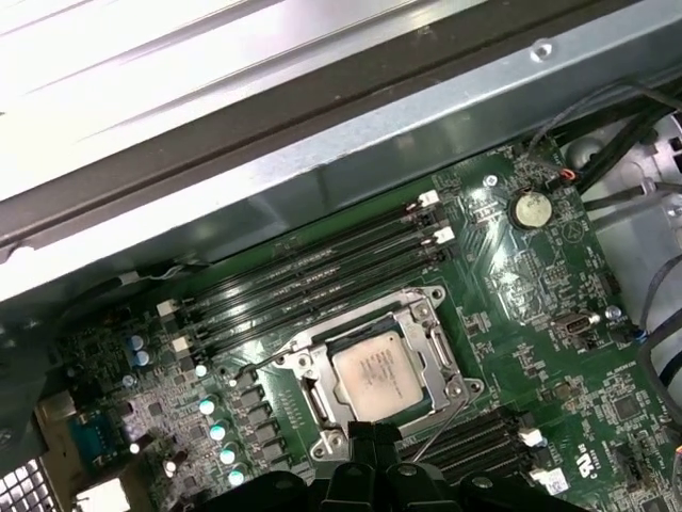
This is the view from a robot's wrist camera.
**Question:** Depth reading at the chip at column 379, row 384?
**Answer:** about 22.6 centimetres

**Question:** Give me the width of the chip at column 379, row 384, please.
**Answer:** about 3.9 centimetres

